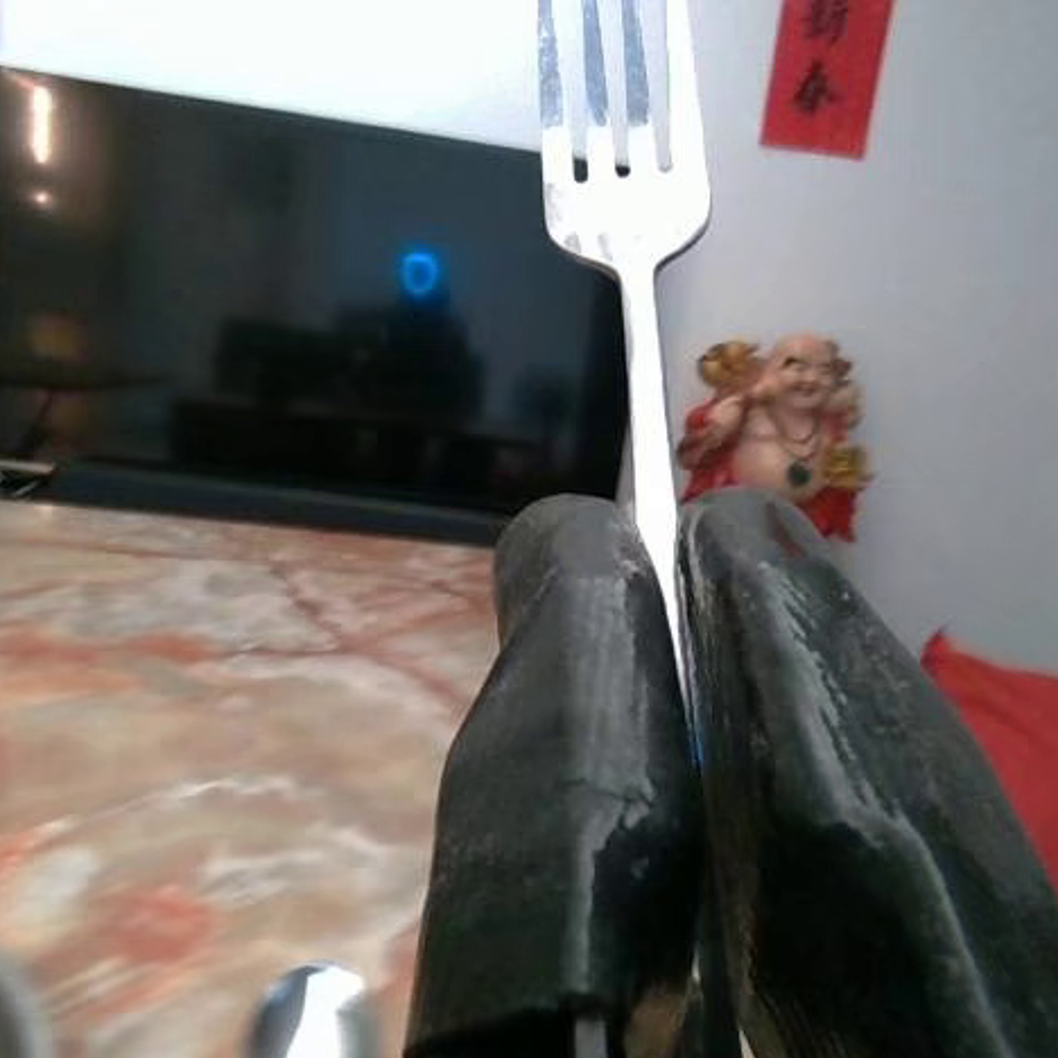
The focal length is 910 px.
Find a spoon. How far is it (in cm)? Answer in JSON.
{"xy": [313, 1029], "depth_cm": 27.3}
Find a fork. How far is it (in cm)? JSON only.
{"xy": [620, 220], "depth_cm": 12.0}
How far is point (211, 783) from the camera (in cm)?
43.9
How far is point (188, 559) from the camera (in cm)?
81.3
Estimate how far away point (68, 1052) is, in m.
0.275
